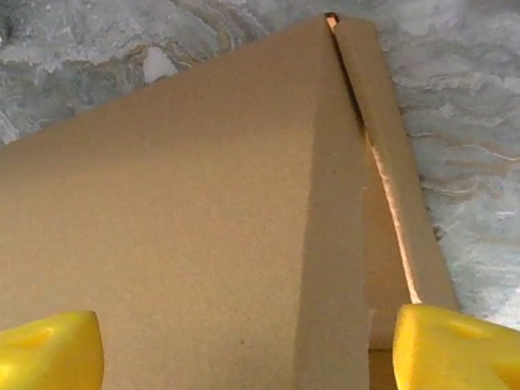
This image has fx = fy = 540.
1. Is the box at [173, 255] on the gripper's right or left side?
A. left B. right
A. left
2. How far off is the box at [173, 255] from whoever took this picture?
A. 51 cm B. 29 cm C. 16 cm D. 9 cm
C. 16 cm
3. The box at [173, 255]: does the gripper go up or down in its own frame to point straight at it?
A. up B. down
B. down
